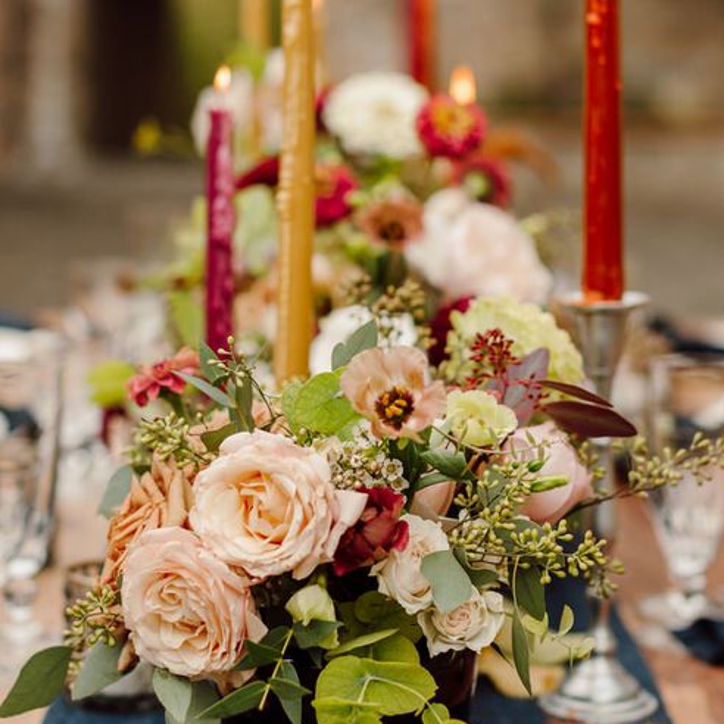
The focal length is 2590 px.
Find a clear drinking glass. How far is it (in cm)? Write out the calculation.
Position in the image: (34, 443)
Edge pixels: (25, 643), (37, 334)
Size in the image = sqrt((37 - 25)^2 + (643 - 334)^2) = 309 px
Real size: about 21.3 cm
Distance = focal length * real size / size in the image = 2590 * 21.3 / 309 = 178.5 cm
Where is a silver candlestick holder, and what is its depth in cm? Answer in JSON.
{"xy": [604, 667], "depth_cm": 160.8}
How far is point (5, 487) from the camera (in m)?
1.667
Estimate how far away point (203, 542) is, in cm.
130.4
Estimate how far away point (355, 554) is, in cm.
131.3
